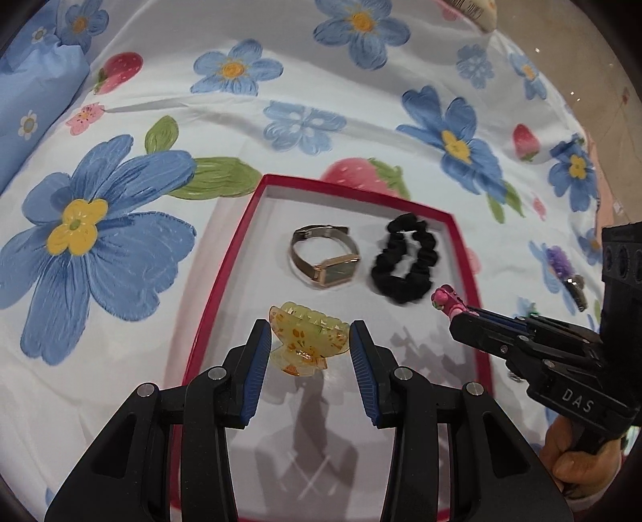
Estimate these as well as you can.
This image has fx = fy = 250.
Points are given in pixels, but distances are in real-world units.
The straight-line distance between pixel (222, 147) and pixel (196, 217) is 11.4 cm.
The straight-line distance between pixel (350, 117) and pixel (467, 153) is 27.6 cm.
The straight-line distance between pixel (370, 143) and pixel (500, 232) is 23.9 cm.
The distance from the camera to pixel (176, 299) is 16.5 cm.
The range from the camera to pixel (196, 217) is 20.7 cm.
Of pixel (467, 153) and pixel (350, 117), the shallower in depth is pixel (350, 117).
The range from the camera to pixel (222, 147) is 26.4 cm.
The distance from the camera to pixel (370, 143) comes out to 31.5 cm.
